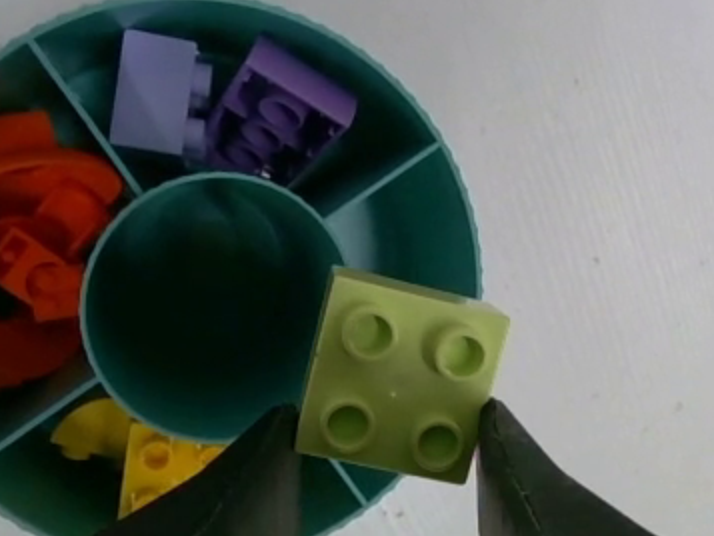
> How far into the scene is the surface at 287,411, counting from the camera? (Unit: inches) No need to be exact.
6 inches from the camera.
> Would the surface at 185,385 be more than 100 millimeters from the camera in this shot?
Yes
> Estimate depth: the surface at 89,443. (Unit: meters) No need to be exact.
It's about 0.23 meters away.
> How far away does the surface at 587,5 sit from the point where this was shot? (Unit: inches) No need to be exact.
Depth: 13 inches.
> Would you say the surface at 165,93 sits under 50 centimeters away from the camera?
Yes
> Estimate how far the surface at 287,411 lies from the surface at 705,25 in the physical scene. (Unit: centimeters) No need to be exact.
approx 30 centimeters
